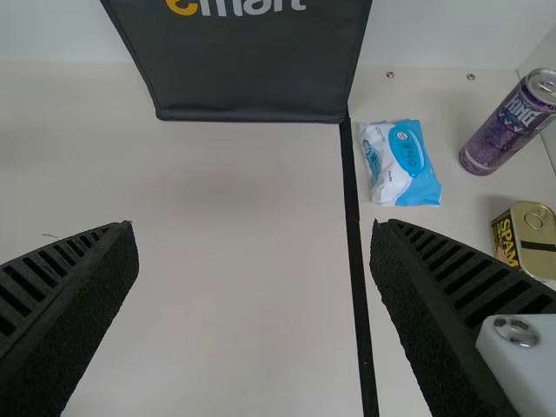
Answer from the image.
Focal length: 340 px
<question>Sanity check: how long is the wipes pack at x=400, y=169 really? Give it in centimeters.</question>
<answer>It's about 11.6 centimeters long.</answer>
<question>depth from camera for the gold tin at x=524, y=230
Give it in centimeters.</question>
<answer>Close to 41.9 centimeters.</answer>
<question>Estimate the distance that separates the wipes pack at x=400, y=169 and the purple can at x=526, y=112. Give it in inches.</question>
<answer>Roughly 5.9 inches in a straight line.</answer>
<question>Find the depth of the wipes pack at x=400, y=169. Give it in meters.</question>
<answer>I'd say 0.440 meters.</answer>
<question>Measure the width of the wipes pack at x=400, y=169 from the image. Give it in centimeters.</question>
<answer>My estimate is 8.2 centimeters.</answer>
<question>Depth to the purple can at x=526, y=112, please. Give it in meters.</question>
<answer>Close to 0.387 meters.</answer>
